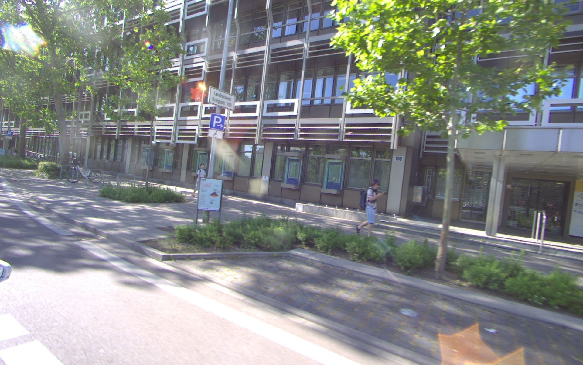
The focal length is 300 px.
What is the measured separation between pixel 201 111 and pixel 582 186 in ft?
65.2

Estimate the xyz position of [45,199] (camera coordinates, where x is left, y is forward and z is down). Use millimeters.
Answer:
(8271, 10007, 283)

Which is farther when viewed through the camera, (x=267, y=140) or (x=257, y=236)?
(x=267, y=140)

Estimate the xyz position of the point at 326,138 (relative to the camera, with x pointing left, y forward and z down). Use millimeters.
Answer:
(-1622, 14599, -2429)

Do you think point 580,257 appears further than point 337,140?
No

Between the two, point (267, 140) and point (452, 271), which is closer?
point (452, 271)

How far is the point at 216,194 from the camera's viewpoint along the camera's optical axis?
27.8ft

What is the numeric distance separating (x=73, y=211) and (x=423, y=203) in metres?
14.4

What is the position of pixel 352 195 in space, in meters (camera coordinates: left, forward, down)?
(-2.97, 14.77, 0.21)

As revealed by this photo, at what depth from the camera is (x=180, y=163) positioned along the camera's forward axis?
2244 centimetres

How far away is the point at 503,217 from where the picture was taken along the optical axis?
14008mm

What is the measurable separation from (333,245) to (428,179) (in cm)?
1121

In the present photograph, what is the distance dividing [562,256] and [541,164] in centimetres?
366

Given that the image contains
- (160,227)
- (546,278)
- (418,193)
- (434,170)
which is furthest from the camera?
(434,170)

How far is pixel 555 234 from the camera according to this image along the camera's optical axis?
13.2 meters

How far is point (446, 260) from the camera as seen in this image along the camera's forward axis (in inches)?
231

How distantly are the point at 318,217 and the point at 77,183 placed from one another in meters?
13.5

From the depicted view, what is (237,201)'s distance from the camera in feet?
52.4

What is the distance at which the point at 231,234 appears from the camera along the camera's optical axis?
6701 mm

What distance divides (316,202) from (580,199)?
1126cm

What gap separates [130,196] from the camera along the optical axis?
37.2ft

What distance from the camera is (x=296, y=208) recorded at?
14621 millimetres

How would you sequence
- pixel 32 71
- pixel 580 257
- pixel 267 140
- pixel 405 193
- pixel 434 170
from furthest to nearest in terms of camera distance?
pixel 32 71
pixel 267 140
pixel 434 170
pixel 405 193
pixel 580 257
